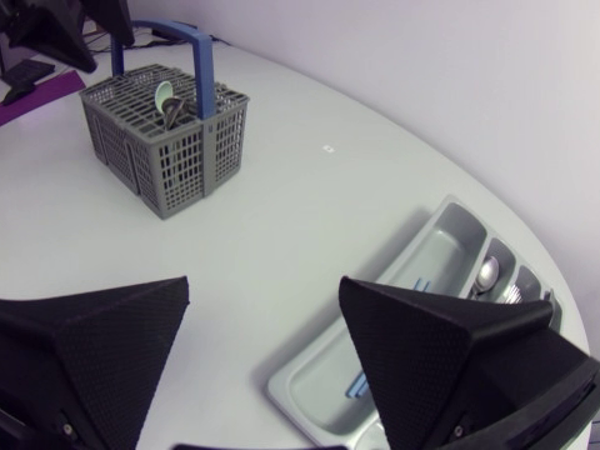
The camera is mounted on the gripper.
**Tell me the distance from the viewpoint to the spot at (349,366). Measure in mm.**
250 mm

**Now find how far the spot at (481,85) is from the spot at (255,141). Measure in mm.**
494 mm

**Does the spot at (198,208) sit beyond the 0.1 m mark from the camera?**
Yes

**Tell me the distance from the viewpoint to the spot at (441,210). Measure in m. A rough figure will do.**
0.35 m

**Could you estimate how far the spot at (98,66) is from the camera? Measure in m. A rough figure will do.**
0.64 m

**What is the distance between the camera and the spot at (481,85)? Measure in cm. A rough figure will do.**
46 cm

